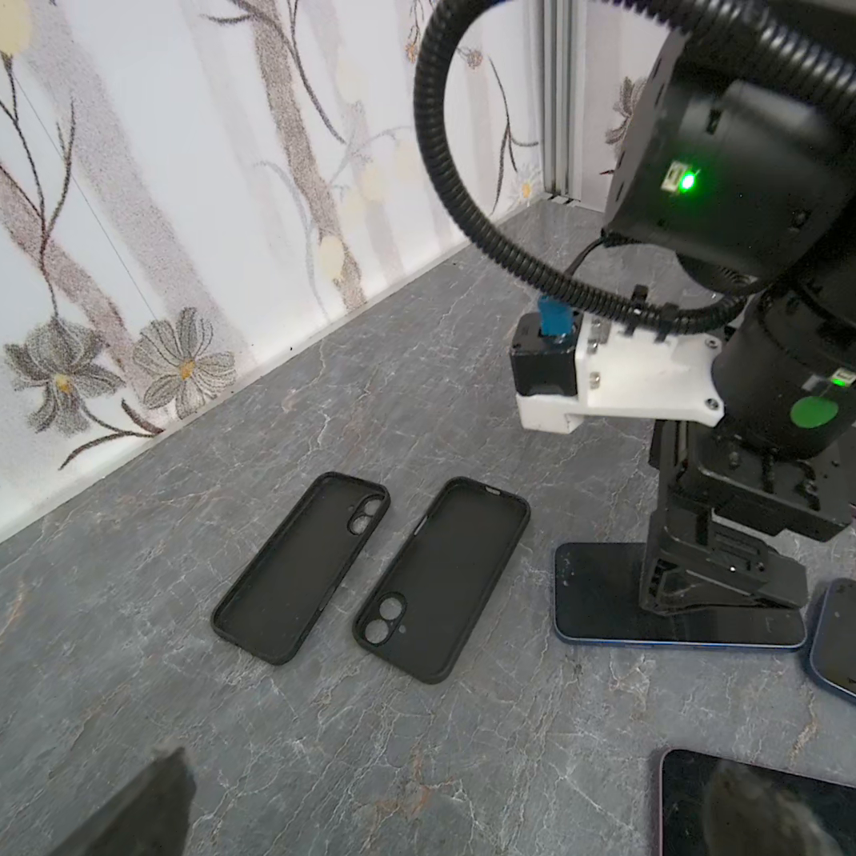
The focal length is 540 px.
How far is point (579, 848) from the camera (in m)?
0.274
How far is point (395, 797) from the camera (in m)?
0.301
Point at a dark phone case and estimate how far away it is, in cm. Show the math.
Pixel: (266, 614)
Opposite edges: (244, 648), (354, 478)
Size in pixels = √((354 − 244)² + (648 − 478)²) = 202 px
Real size ≈ 15.1 cm
Depth = focal length × real size / size in pixels = 540 × 15.1 / 202 = 40.4 cm
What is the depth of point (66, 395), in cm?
50.8
